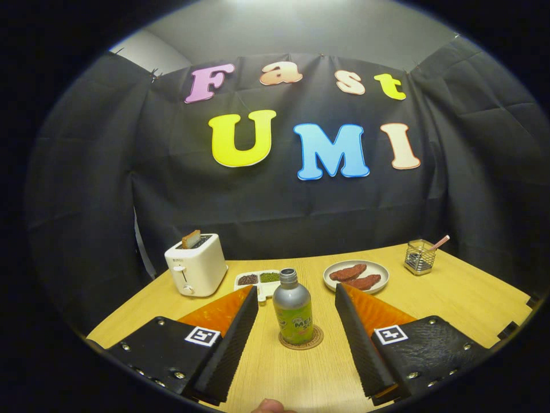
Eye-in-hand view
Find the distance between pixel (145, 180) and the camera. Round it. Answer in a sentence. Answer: Relative to the camera, pixel (145, 180) sits at a depth of 0.77 meters.
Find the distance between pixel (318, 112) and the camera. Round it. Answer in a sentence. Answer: Relative to the camera, pixel (318, 112) sits at a depth of 0.75 meters.
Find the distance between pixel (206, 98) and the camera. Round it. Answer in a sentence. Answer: Relative to the camera, pixel (206, 98) sits at a depth of 0.74 meters.
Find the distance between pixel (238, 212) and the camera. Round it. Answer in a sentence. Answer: Relative to the camera, pixel (238, 212) sits at a depth of 0.78 meters.
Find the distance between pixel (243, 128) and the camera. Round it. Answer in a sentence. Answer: Relative to the camera, pixel (243, 128) sits at a depth of 0.76 meters.
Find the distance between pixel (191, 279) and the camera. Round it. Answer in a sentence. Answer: Relative to the camera, pixel (191, 279) sits at a depth of 0.43 meters.
